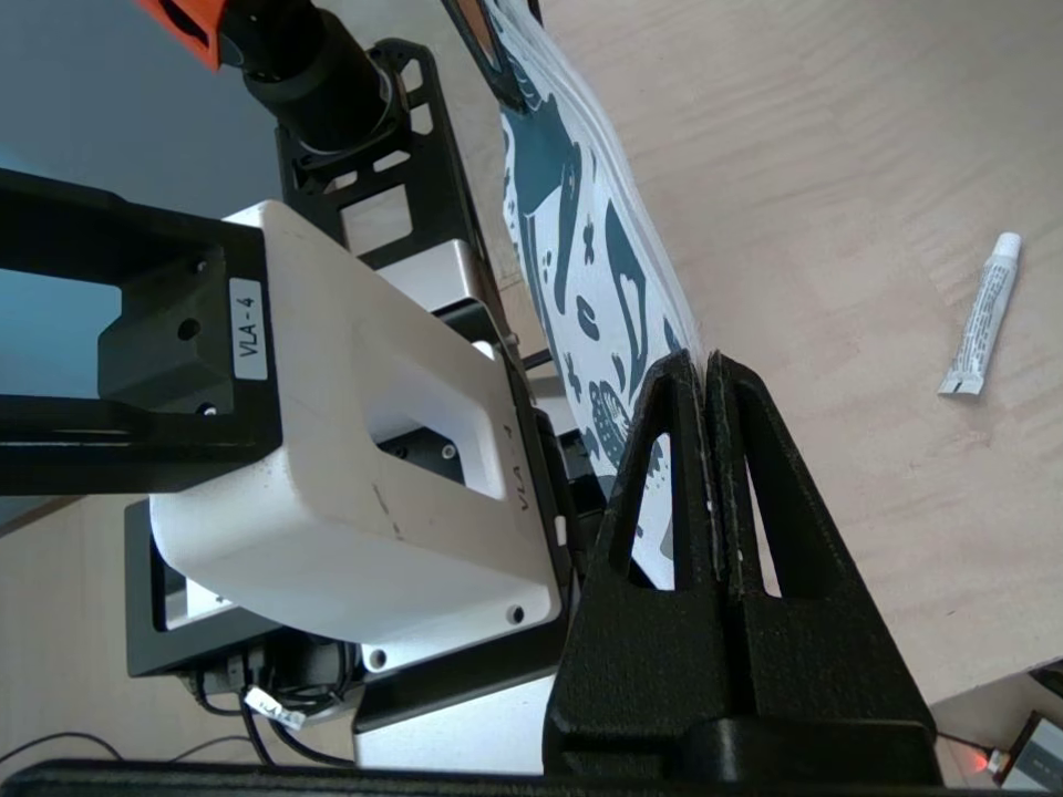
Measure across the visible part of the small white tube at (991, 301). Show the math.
Real span ≈ 7.4 cm
Edge pixels: (958, 394), (1016, 234)
Apparent span = √((1016 − 958)² + (394 − 234)²) = 170 px
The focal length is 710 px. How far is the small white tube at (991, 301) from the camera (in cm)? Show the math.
Depth = focal length × real span / apparent span = 710 × 7.4 / 170 = 30.9 cm
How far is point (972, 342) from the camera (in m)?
0.287
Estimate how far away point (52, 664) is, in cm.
156.8
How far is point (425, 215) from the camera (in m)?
0.571
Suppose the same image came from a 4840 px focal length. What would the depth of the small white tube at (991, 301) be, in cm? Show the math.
Depth = focal length × real span / apparent span = 4840 × 7.4 / 170 = 210.7 cm
